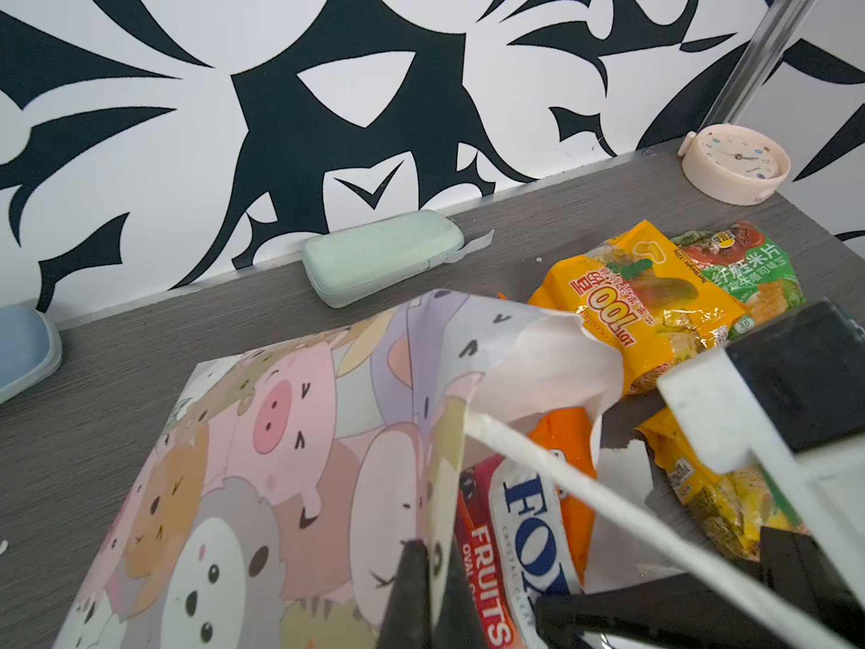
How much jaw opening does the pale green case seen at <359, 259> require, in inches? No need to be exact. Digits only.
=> 3
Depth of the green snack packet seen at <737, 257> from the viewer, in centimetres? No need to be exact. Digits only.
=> 45
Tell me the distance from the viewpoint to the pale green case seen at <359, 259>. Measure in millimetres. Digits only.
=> 416
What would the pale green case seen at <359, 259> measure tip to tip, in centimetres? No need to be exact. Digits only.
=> 17
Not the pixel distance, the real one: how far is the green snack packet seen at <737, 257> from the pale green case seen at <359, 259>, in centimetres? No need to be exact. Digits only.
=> 43
